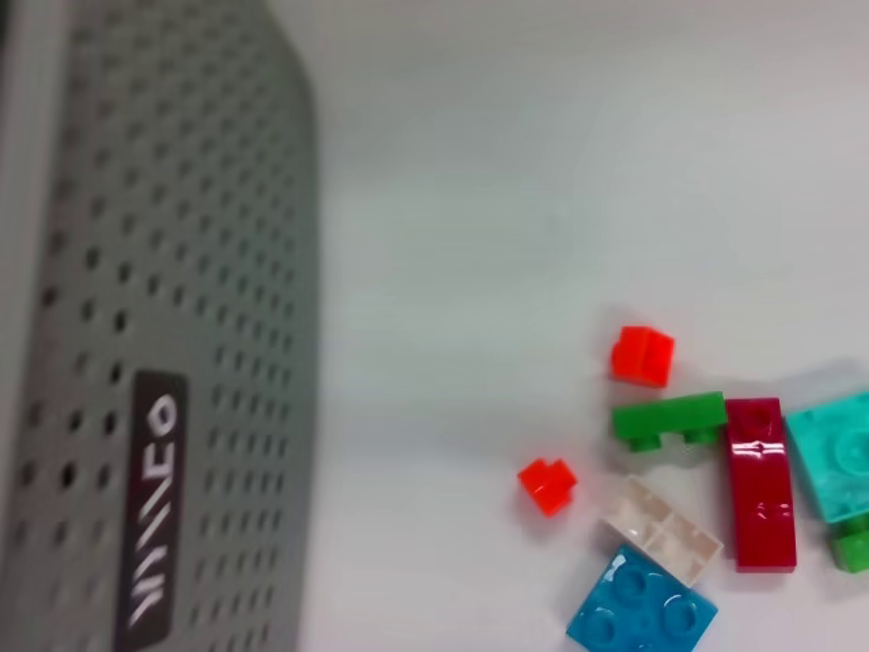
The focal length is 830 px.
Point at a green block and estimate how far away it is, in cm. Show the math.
Pixel: (695, 414)
Edges: (615, 431), (726, 416)
Span in pixels = √((726 - 615)² + (431 - 416)²) = 112 px
Real span ≈ 3.1 cm
Distance from the camera = focal length · real span / span in pixels = 830 · 3.1 / 112 = 23.0 cm
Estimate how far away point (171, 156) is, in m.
0.188
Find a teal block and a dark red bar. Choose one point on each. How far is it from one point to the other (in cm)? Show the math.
Teal block: pixel (828, 433), depth ≈ 23.5 cm
Dark red bar: pixel (755, 428), depth ≈ 23.8 cm
Offset across the image ≈ 1.9 cm
Depth offset = 23.8 - 23.5 = 0.3 cm
Straight-line distance = √(offset across the image² + depth offset²) = √(1.9² + 0.3²) = 1.9 cm
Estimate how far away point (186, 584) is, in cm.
18.8
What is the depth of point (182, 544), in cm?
18.7
